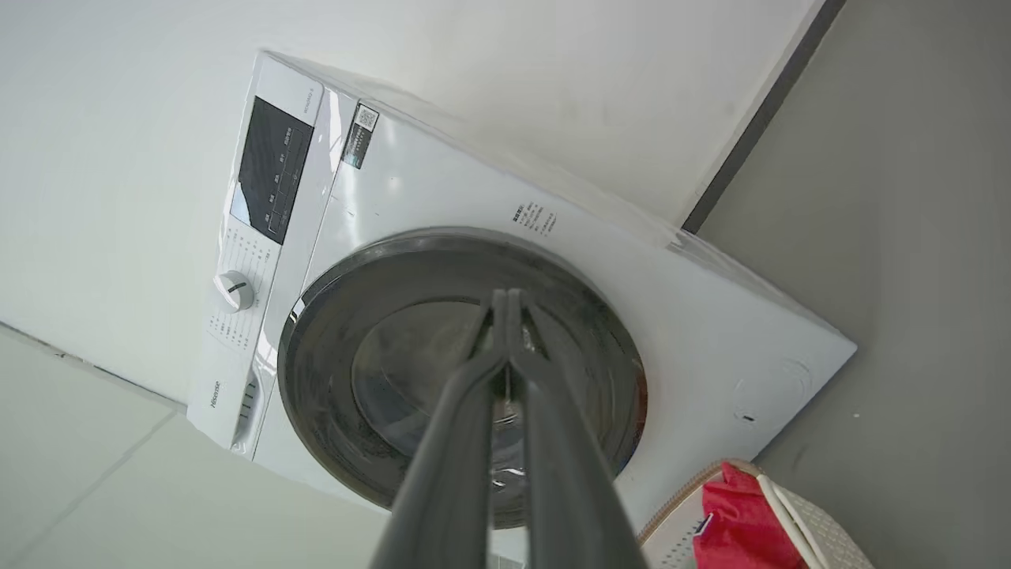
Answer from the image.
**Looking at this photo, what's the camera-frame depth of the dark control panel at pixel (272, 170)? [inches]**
18.0 inches.

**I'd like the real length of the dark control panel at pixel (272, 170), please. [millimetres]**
151 millimetres.

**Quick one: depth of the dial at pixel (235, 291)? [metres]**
0.506 metres.

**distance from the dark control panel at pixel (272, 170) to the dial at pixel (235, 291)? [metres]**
0.171 metres.

